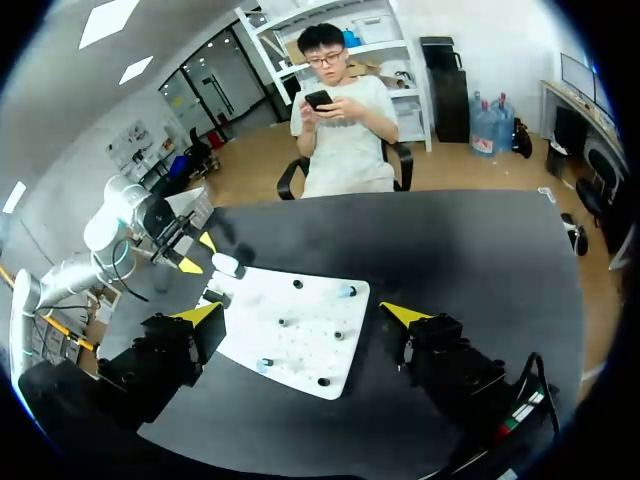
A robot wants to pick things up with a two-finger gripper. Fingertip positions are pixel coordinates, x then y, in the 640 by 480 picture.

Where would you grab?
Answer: [[225, 280], [238, 258]]

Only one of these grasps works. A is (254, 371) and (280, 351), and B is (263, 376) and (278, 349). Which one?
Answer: B

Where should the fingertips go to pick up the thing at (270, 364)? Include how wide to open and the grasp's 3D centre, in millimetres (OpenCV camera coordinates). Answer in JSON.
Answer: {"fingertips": [[264, 372], [271, 351]], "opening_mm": 31, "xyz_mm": [-54, 170, 239]}

